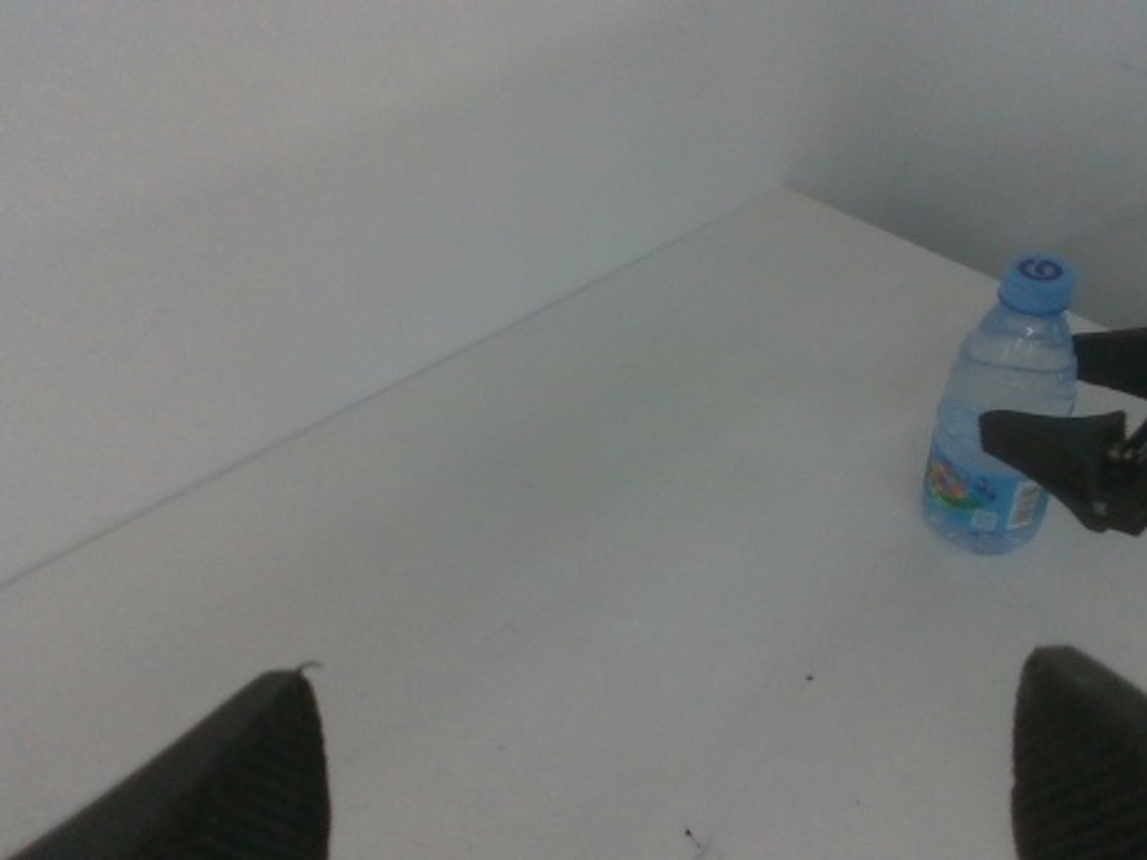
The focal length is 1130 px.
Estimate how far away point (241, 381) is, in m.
0.669
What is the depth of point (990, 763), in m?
0.510
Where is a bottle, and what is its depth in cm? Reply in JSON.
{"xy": [1015, 371], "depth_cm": 52.4}
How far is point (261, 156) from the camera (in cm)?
60.7
